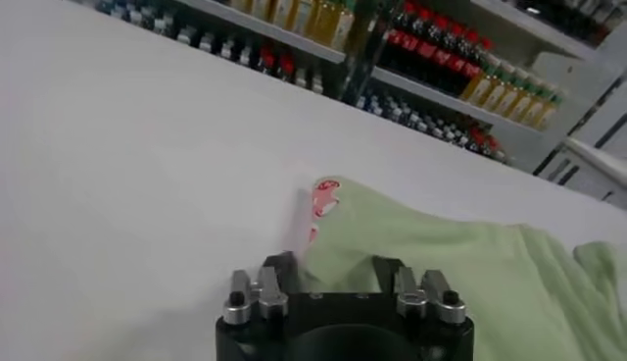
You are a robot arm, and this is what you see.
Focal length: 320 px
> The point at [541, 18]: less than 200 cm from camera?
Yes
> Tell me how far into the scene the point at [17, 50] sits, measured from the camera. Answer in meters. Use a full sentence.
The distance from the camera to the point at [17, 50] is 0.301 m.
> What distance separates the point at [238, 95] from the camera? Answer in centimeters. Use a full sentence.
Measured from the camera, the point at [238, 95] is 40.3 cm away.
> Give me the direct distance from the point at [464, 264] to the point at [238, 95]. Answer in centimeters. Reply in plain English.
Straight-line distance, the point at [464, 264] to the point at [238, 95]: 31.9 cm.
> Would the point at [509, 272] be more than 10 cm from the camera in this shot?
Yes
